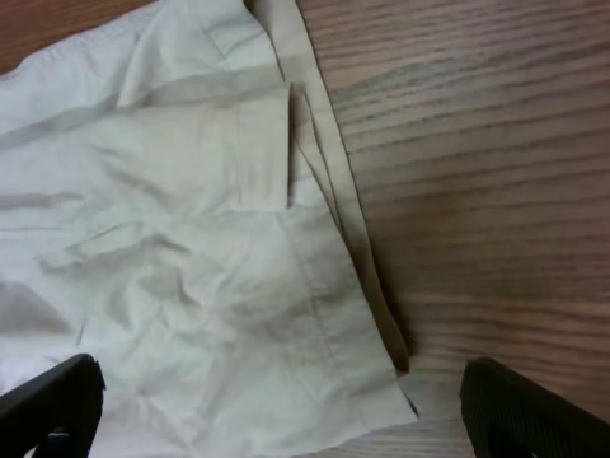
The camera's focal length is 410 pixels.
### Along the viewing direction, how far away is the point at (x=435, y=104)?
0.21 m

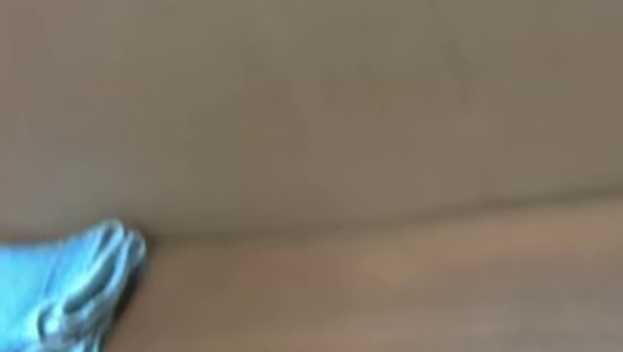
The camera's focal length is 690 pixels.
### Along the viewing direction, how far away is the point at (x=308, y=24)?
0.59 m

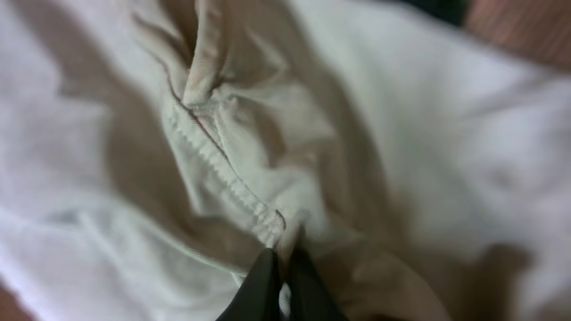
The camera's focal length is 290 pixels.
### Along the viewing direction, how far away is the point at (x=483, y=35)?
0.10 m

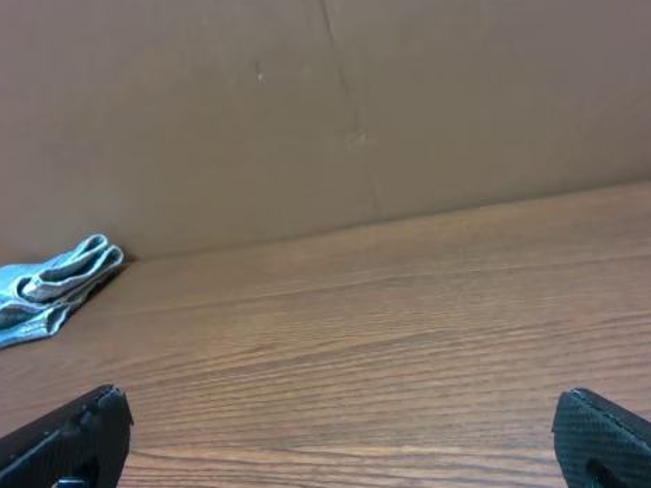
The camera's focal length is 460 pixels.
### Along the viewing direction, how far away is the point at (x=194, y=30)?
0.56 m

